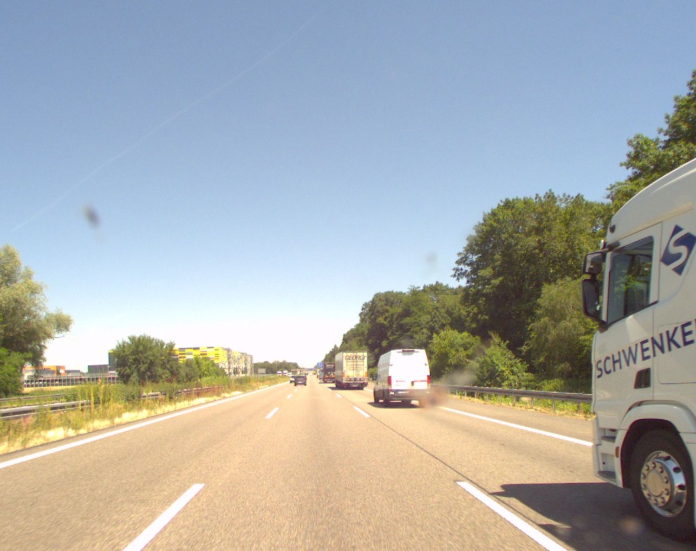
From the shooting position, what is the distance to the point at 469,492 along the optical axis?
6.59 m

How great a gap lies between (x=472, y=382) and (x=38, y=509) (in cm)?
3359

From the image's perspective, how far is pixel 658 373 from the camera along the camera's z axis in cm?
511

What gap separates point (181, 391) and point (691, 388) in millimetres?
30425

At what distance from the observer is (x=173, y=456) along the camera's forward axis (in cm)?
967

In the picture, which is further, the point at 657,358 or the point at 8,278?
the point at 8,278

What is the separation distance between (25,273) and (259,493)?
198 ft

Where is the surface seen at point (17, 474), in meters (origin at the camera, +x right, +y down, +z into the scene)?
(-5.45, 3.18, 7.75)

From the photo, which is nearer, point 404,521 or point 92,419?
point 404,521

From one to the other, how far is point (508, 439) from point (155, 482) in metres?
8.34

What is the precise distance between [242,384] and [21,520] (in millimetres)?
55431

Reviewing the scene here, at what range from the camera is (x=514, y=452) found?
10072 mm

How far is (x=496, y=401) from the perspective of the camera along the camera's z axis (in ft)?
92.0

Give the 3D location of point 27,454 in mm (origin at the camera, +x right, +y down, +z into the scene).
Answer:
(-6737, 3642, 9975)

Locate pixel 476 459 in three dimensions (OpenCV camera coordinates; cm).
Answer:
(226, 326, 923)

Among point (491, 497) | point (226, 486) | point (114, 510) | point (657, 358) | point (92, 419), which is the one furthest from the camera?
point (92, 419)

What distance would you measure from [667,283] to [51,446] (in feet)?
41.0

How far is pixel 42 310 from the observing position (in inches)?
2245

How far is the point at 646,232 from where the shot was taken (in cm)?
505

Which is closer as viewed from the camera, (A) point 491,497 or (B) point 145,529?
(B) point 145,529

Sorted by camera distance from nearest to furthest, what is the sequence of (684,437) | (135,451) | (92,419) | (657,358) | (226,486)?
(684,437) < (657,358) < (226,486) < (135,451) < (92,419)

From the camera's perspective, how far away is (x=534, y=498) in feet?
20.5

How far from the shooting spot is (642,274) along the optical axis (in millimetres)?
4985
